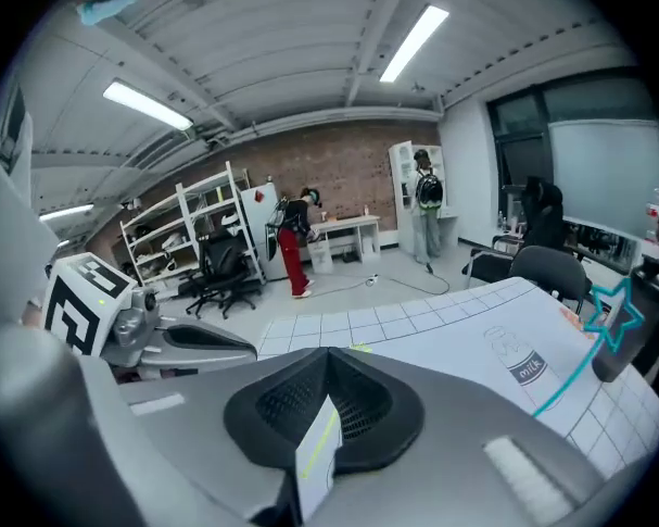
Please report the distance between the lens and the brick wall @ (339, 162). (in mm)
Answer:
2622 mm
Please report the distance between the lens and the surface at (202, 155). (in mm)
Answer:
2181 mm
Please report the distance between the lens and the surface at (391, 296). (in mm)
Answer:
1743 mm
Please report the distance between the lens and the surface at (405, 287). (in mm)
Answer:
1843 mm
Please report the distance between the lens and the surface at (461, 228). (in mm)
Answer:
2602 mm
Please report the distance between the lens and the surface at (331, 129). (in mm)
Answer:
2409 mm
